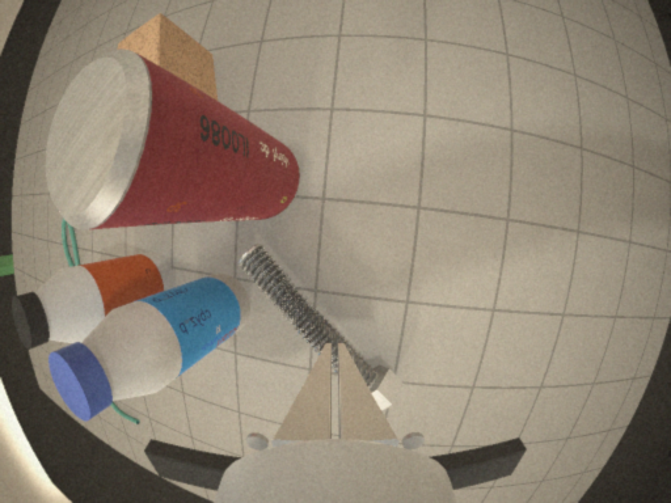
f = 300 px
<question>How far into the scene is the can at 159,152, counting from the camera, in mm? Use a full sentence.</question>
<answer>Seen from the camera, the can at 159,152 lies at a depth of 61 millimetres.</answer>
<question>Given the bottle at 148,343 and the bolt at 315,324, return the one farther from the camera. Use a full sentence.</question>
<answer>Between the bottle at 148,343 and the bolt at 315,324, the one lying at greater depth is the bolt.</answer>
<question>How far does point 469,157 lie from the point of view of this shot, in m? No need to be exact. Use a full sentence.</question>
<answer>From where the picture was taken, point 469,157 is about 0.16 metres away.</answer>
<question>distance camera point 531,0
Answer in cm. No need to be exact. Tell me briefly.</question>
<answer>Point 531,0 lies at roughly 13 centimetres from the camera.</answer>
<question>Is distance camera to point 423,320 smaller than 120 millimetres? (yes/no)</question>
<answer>no</answer>
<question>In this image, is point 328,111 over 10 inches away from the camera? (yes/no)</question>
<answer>no</answer>
